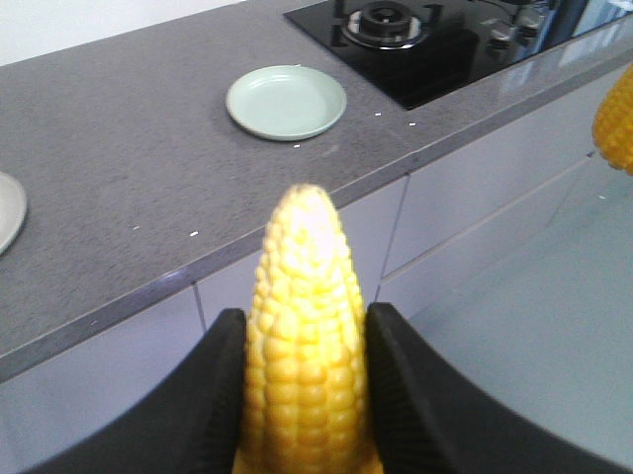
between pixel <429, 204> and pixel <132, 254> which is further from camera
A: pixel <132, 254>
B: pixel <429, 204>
B
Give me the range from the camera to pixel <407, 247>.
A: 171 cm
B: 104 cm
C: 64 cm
B
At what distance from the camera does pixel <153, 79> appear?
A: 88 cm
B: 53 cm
A
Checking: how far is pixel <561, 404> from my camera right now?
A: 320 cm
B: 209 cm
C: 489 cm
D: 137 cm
D
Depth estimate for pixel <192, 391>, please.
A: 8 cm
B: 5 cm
A
